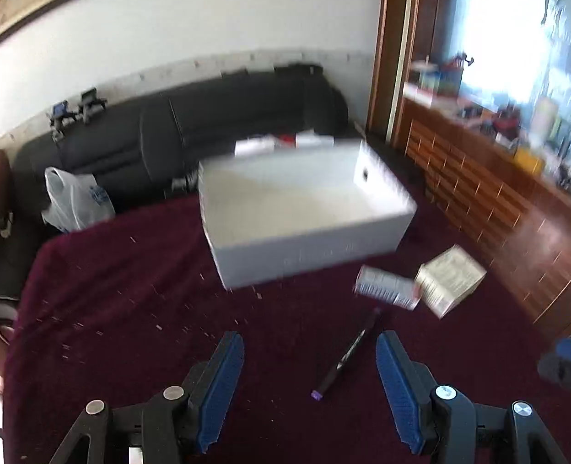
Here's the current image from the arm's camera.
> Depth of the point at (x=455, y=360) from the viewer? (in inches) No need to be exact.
11 inches.
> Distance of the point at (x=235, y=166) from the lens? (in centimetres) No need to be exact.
43 centimetres.
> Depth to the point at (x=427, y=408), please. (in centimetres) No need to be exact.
6 centimetres.
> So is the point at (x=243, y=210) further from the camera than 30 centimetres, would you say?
Yep.
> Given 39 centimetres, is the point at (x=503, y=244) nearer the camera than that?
Nope.
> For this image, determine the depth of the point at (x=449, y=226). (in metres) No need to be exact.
0.49 metres.
